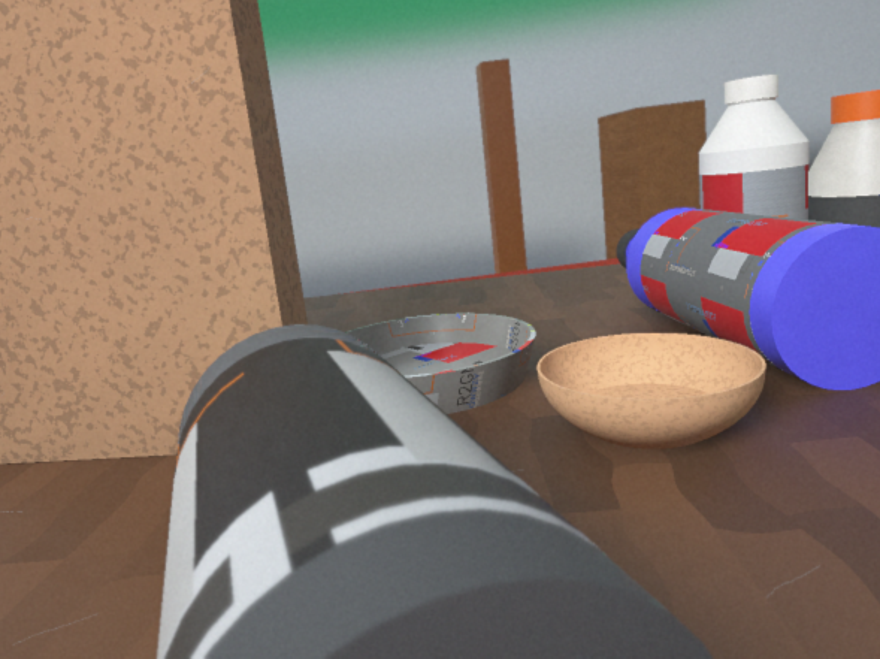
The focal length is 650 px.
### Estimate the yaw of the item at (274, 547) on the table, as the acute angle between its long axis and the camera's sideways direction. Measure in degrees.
70

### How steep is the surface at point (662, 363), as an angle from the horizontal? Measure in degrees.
58

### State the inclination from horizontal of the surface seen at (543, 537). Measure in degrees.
26

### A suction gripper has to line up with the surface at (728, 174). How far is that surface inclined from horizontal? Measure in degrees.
89

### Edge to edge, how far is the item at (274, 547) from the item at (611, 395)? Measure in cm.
6

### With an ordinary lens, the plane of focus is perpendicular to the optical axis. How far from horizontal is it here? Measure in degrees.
76

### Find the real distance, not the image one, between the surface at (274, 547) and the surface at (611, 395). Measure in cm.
22

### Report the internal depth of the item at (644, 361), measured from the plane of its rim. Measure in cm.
2

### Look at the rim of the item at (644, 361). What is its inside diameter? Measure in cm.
8

